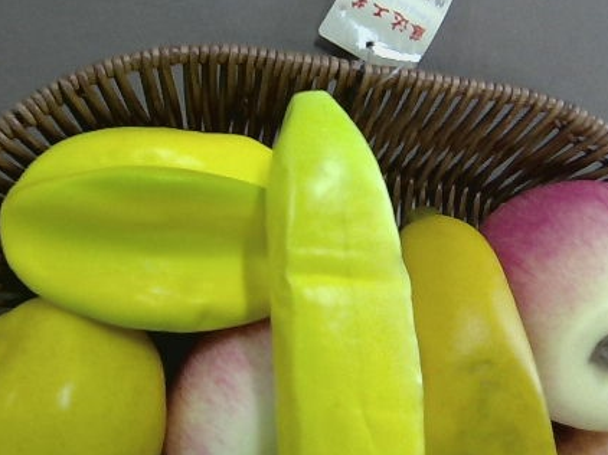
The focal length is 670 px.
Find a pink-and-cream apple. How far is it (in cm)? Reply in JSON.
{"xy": [584, 248], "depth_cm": 20.4}
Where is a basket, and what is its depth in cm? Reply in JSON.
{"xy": [460, 144], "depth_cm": 25.6}
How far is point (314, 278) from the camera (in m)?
0.170
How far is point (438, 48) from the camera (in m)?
0.282
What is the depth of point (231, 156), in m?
0.218
